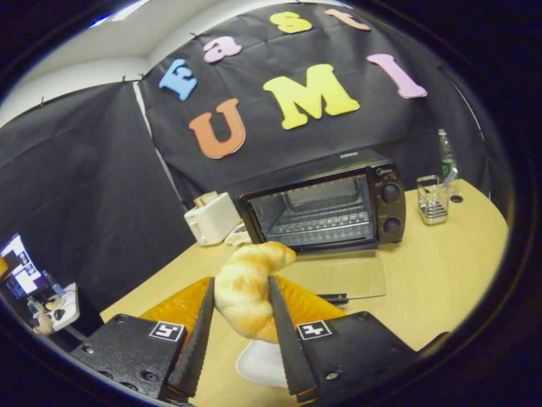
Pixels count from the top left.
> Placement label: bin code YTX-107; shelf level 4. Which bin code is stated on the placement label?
Bin code YTX-107.
> Quick sanity check: the golden croissant at (247,288) more than 30 centimetres out from the camera?
no
> The black electric oven at (329,206) and the golden croissant at (247,288): distance? (Unit: cm)
48.6 centimetres
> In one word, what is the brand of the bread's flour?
Unknown; the photograph cannot show this.
> Camera distance of the black electric oven at (329,206)? (Unit: cm)
55.1 centimetres
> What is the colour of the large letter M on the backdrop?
The letter M is yellow.
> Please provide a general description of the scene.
A two-fingered gripper holds a piece of bread above a light wooden table. A toaster oven, a white toaster, a wire basket and a clear bottle stand on the table, in front of a dark backdrop decorated with colourful letters. A monitor is partly visible at the left edge.
